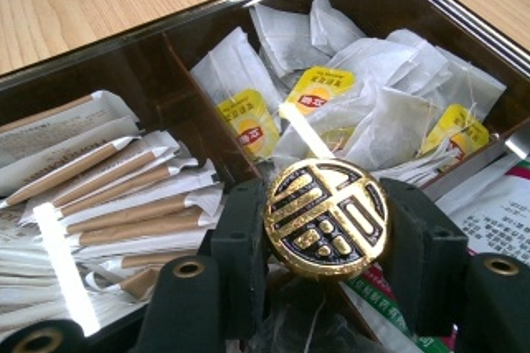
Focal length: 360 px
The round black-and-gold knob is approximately 28 mm in width.
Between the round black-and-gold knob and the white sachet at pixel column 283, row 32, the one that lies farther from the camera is the white sachet.
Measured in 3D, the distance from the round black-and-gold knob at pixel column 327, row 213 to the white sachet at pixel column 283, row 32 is 129 mm.
